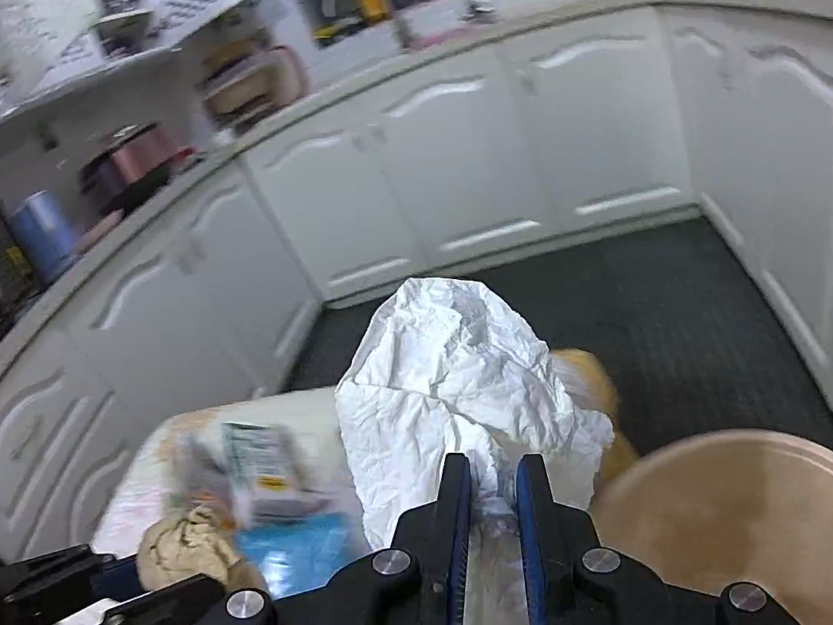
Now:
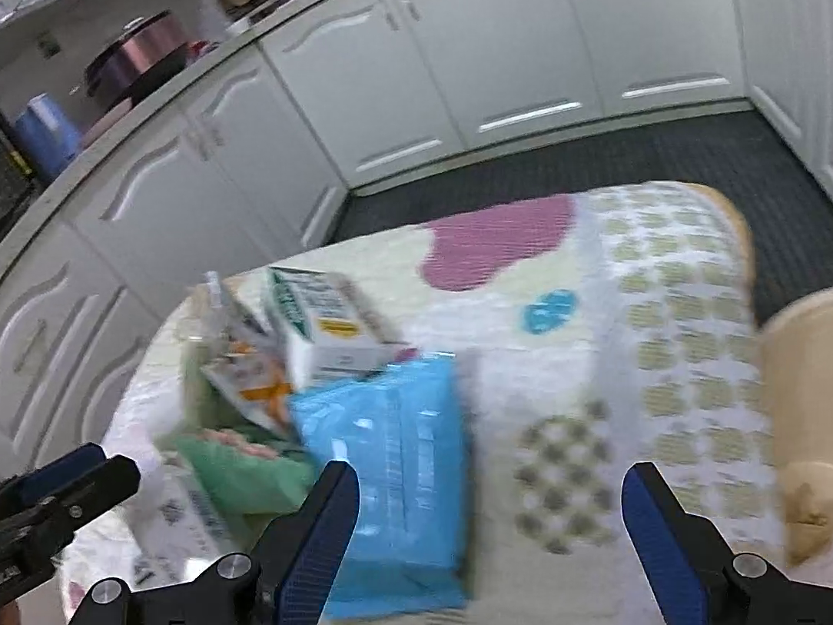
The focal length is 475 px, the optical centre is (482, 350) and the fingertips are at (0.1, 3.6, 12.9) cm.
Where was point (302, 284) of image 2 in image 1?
[248, 442]
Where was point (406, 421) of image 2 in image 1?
[316, 561]
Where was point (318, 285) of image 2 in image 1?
[262, 442]
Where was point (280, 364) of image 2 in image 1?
[228, 505]
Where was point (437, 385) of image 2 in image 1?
[338, 535]
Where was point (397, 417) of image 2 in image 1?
[309, 556]
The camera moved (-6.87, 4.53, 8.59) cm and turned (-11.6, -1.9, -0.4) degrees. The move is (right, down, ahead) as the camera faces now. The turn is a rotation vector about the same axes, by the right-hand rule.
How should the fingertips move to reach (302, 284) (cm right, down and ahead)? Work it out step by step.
Same point in image 1: (248, 442)
Lens distortion: too large to triangulate
Estimated depth ≈ 30.5 cm
Right of the camera ≈ -12.3 cm
Down from the camera ≈ -4.4 cm
From the fingertips = (right, down, depth) - fingertips = (-12.3, -4.4, 30.5) - (0.1, 3.6, 12.9) = (-12.4, -8.0, 17.6) cm
Would the fingertips close on that exact spot? no
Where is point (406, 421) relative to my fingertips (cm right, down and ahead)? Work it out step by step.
Same point in image 1: (316, 561)
Lens distortion: too large to triangulate
Estimated depth ≈ 22.3 cm
Right of the camera = (x - centre x) · depth / focal length = (406 - 482) · 22.3 / 475 = -3.6 cm
Down from the camera = (y - centre y) · depth / focal length = (421 - 350) · 22.3 / 475 = 3.3 cm
From the fingertips = (right, down, depth) - fingertips = (-3.6, 3.3, 22.3) - (0.1, 3.6, 12.9) = (-3.7, -0.3, 9.4) cm
Would the fingertips close on that exact spot? no
